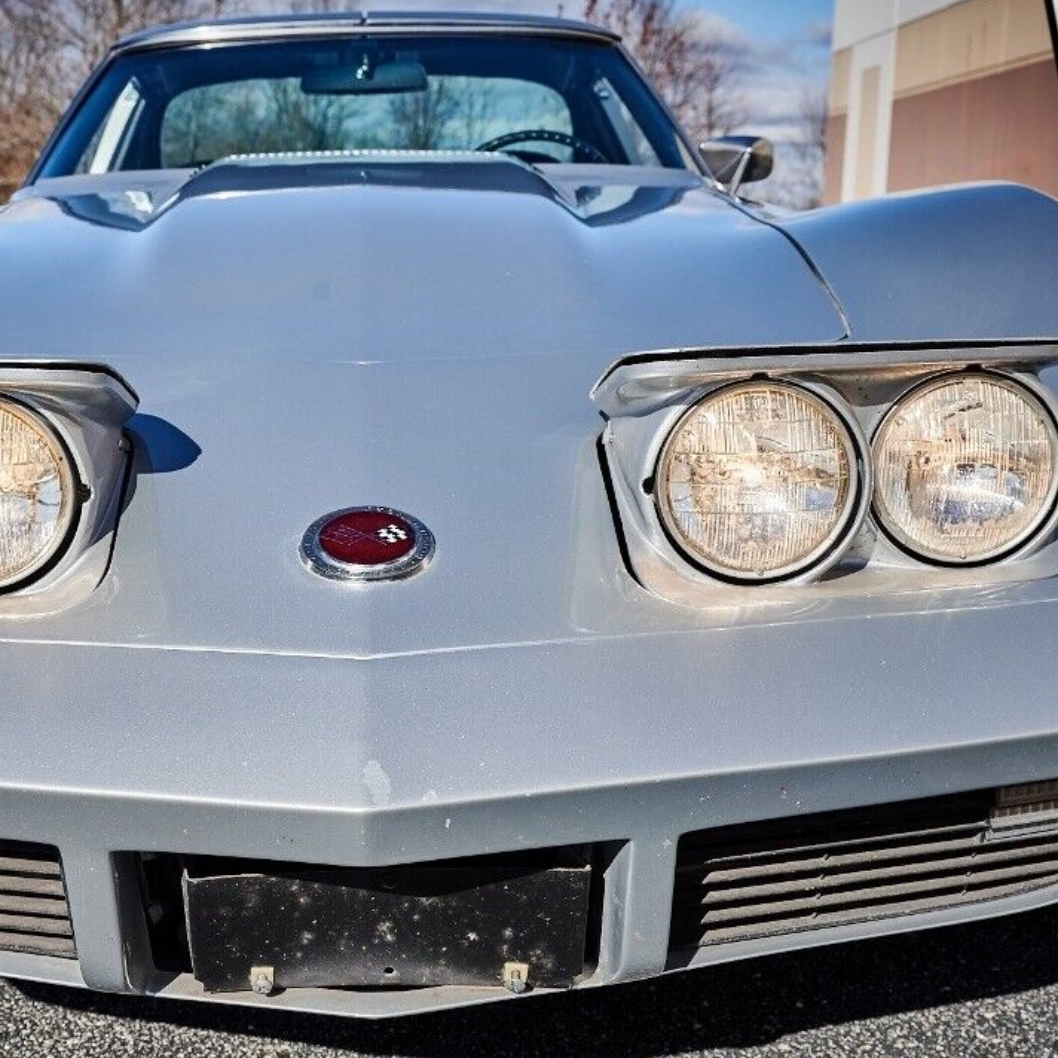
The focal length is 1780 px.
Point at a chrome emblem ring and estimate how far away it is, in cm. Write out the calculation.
Position in the image: (367, 544)
Edge pixels: (302, 546), (433, 543)
Span in the image = √((433 - 302)² + (546 - 543)²) = 131 px
True span ≈ 12.1 cm
Distance = focal length · true span / span in the image = 1780 · 12.1 / 131 = 164.4 cm
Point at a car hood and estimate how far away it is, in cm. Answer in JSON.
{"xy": [366, 384], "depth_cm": 182.4}
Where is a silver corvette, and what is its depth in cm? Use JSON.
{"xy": [372, 546], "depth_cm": 166.9}
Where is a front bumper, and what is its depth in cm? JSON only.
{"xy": [358, 754], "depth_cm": 152.8}
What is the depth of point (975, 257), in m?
1.972
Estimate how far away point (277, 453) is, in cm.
176.8
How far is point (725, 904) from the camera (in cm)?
169.7
